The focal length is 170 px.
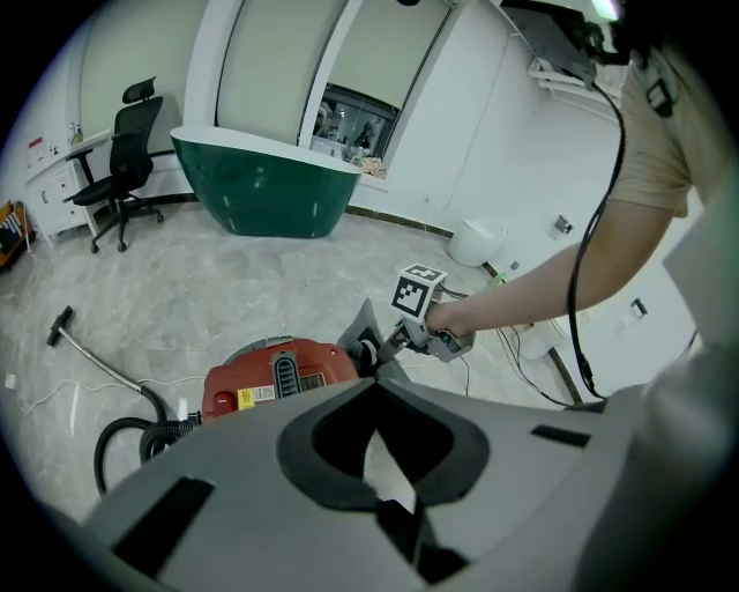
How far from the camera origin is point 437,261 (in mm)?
1685

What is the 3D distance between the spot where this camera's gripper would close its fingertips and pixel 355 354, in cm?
24.7

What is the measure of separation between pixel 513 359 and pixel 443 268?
3.311 ft

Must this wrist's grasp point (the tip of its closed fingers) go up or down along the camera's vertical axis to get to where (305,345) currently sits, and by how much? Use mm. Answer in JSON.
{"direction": "down", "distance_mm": 35}

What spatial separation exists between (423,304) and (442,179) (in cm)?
209.9

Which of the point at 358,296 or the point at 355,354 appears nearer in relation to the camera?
the point at 355,354

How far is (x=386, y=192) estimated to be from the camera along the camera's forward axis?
5.567 feet

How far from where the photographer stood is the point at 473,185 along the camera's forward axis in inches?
71.50

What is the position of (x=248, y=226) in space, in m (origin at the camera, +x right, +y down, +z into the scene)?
(-0.802, -0.445, 0.944)

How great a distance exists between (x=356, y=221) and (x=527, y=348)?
1915 millimetres

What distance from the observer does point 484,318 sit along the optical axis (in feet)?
0.77

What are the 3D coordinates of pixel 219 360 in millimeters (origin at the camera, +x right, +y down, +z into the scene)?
(-593, 254, 524)

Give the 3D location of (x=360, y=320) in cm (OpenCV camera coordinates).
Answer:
(-3.1, 6.6, 43.6)

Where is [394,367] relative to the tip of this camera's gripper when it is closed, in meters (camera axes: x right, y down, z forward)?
(0.035, 0.094, 0.229)

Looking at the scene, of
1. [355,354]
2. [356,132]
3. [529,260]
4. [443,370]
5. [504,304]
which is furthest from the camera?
[529,260]

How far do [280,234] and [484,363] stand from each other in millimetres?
1613

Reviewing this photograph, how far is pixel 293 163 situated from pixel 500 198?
240.0cm

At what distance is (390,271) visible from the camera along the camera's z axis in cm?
128.8

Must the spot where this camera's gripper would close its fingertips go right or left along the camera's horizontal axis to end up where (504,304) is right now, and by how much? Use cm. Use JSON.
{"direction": "right", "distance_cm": 18.0}

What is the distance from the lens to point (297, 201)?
0.93 m

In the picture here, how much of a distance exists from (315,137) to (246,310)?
1620mm

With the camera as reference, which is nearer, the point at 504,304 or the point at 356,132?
the point at 504,304

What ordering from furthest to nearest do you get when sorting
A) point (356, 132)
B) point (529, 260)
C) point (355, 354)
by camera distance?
point (529, 260) → point (356, 132) → point (355, 354)

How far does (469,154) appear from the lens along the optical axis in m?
1.50

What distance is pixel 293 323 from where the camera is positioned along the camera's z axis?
752mm

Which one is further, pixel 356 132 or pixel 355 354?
pixel 356 132

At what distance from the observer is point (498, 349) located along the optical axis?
1.11 m
